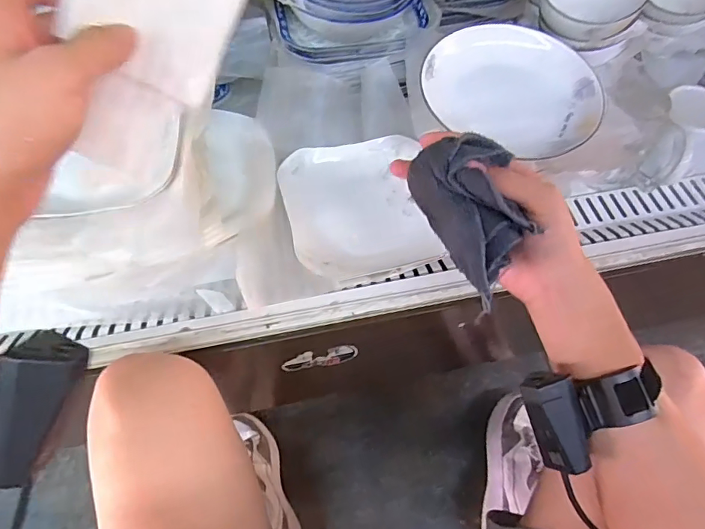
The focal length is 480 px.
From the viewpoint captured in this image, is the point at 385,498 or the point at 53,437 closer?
the point at 53,437

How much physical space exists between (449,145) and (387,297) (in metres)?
0.21

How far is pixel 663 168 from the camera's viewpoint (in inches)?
21.62

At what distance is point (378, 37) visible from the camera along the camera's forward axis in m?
0.58

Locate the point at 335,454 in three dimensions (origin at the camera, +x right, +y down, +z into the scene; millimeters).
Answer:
(-31, 364, 913)

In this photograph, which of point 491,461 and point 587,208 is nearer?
point 587,208

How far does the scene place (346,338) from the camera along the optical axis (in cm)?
97.2

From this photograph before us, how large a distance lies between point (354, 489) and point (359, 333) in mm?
292

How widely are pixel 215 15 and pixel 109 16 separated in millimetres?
69

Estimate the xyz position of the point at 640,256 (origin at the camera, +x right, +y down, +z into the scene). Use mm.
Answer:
(313, -9, 498)

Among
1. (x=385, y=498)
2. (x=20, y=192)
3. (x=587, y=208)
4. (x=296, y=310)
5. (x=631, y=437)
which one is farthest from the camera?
(x=385, y=498)

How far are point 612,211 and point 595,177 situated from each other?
0.159ft

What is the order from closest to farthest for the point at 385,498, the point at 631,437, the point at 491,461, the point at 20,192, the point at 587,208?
the point at 20,192, the point at 631,437, the point at 587,208, the point at 491,461, the point at 385,498

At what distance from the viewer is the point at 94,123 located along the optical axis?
0.888 ft

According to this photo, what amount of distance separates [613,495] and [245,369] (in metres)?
0.65

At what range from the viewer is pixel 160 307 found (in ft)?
1.68

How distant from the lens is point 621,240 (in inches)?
20.60

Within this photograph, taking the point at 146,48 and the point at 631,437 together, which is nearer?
the point at 146,48

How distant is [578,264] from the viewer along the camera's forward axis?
13.85 inches

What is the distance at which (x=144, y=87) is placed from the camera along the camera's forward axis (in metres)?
0.28

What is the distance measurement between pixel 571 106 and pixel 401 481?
71.5 centimetres

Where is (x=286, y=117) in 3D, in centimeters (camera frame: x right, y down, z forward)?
(-7.6, -17.2, 56.3)

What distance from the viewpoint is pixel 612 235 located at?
53.1 centimetres
